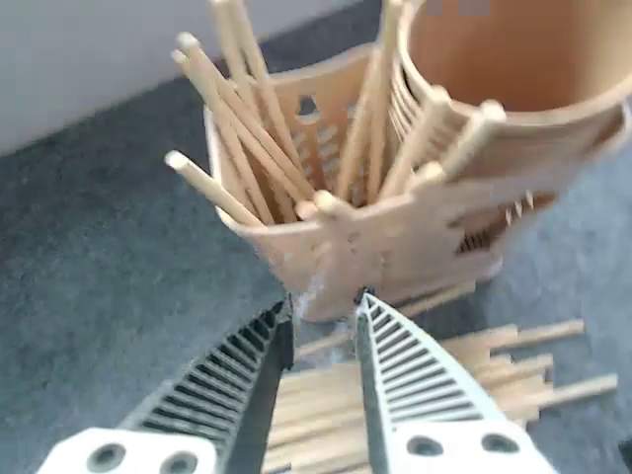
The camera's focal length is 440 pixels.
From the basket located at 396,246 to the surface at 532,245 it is 14.8 cm.
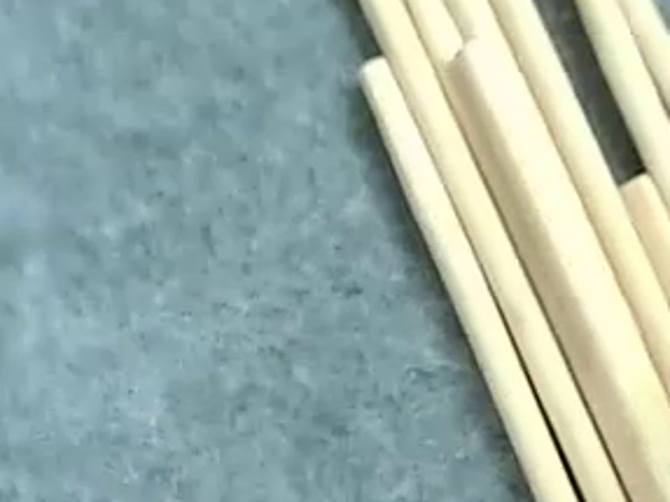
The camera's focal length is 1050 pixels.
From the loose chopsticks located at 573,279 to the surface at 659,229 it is 1.5 cm.
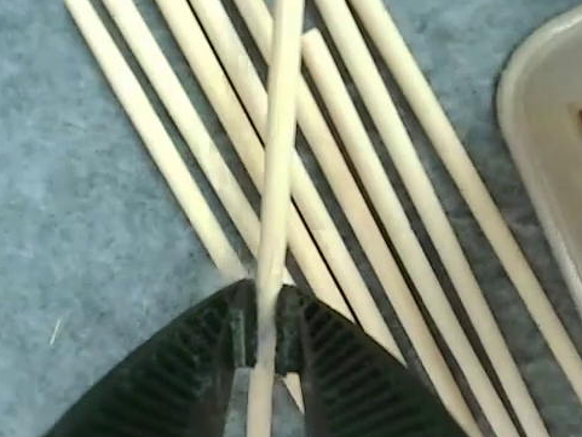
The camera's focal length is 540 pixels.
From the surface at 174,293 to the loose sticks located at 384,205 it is 5.9 cm.
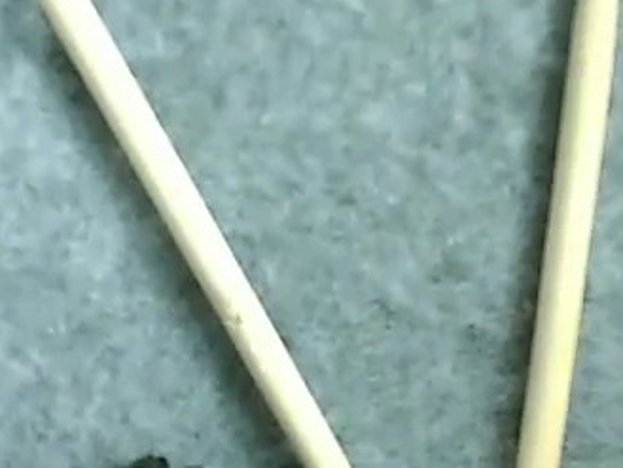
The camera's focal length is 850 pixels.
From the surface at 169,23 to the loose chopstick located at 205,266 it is 3.2 cm.
